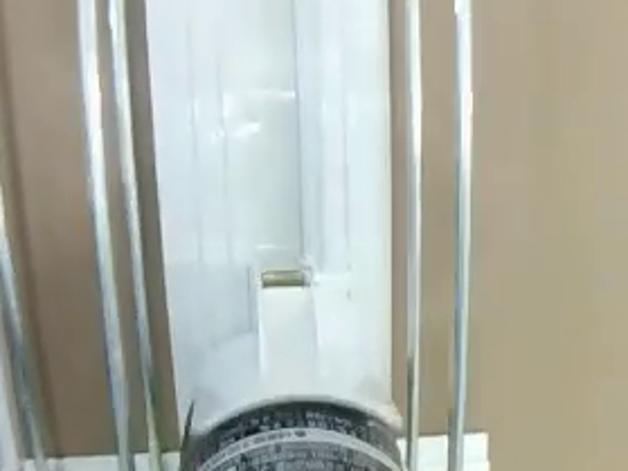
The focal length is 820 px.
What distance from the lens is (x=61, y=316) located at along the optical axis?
9.17 inches

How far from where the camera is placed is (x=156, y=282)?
9.21 inches

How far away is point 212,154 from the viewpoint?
224 millimetres

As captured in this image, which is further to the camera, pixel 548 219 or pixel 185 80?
pixel 548 219

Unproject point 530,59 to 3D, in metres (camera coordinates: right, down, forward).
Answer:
(0.063, -0.053, 0.233)

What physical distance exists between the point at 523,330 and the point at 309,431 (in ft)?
0.384

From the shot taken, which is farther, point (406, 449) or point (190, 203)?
point (406, 449)

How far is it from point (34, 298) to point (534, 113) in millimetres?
157

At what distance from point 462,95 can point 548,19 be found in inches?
1.40

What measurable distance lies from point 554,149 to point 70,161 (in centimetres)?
14.1

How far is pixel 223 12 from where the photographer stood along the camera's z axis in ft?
0.714

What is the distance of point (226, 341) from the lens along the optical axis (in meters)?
0.230

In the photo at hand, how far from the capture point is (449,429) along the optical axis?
10.02 inches

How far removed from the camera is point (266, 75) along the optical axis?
222 millimetres

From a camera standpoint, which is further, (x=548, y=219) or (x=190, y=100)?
(x=548, y=219)

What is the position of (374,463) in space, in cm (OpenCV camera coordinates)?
(1.2, 4.2, 14.8)

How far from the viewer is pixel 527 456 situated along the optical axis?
259 millimetres

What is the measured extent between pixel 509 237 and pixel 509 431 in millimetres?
64

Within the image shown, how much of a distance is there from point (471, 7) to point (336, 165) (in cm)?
6.1

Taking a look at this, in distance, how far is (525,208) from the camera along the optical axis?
0.795 feet

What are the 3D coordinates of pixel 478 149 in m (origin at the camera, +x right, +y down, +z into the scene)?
(0.048, -0.026, 0.237)
